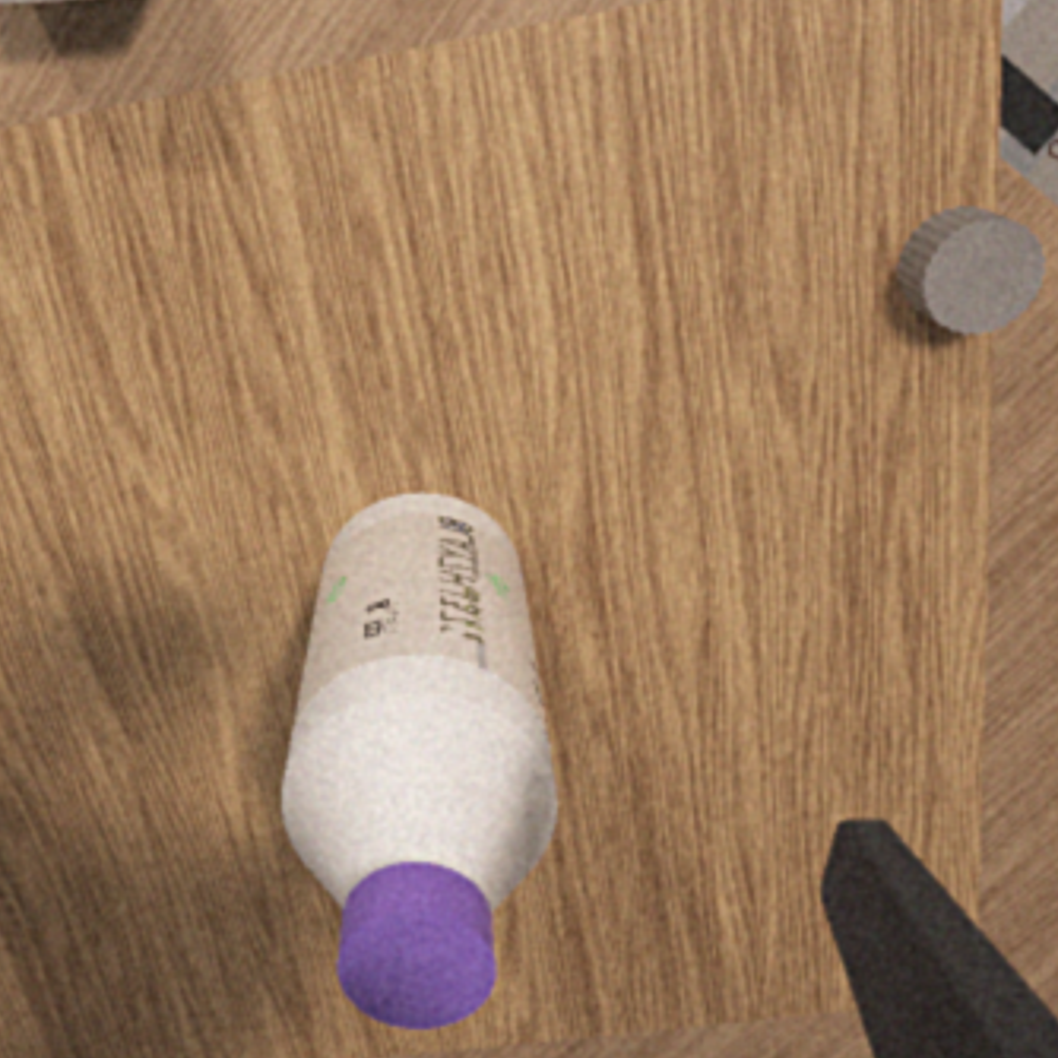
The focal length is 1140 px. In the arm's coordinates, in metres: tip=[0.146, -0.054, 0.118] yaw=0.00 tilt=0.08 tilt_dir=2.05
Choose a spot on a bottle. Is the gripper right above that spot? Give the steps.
Bottle: pixel (419, 755)
Going straight down, the gripper lands at: (405, 332)
Offset right in the image ≈ 0.007 m
Offset up in the image ≈ -0.058 m
Image right, in the arm's axes = (cos(yaw), sin(yaw)) = (cos(0.00), sin(0.00)) = (1.000, 0.000)
Image up, in the arm's axes = (-sin(yaw), cos(yaw)) = (0.000, 1.000)
Move = offset right * image right + offset up * image up = 0.007 * (1.000, 0.000) + (-0.058) * (0.000, 1.000) = (0.007, -0.058) m
New position = tip + move = (0.146, -0.054) + (0.007, -0.058) = (0.153, -0.112) m
Length of the move = sqrt(0.007^2 + (-0.058)^2) = 0.058 m
Lined up (within 0.02 m)? 0.058 >= 0.02, so no
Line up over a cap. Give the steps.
Cap: pixel (970, 270)
Going straight down, the gripper lands at: (405, 332)
Offset right in the image ≈ 0.145 m
Offset up in the image ≈ 0.026 m
Image right, in the arm's axes = (cos(yaw), sin(yaw)) = (cos(0.00), sin(0.00)) = (1.000, 0.000)
Image up, in the arm's axes = (-sin(yaw), cos(yaw)) = (0.000, 1.000)
Move = offset right * image right + offset up * image up = 0.145 * (1.000, 0.000) + 0.026 * (0.000, 1.000) = (0.145, 0.026) m
New position = tip + move = (0.146, -0.054) + (0.145, 0.026) = (0.291, -0.028) m
Length of the move = sqrt(0.145^2 + 0.026^2) = 0.147 m
Lined up before the move (within 0.02 m)? 0.147 >= 0.02, so no
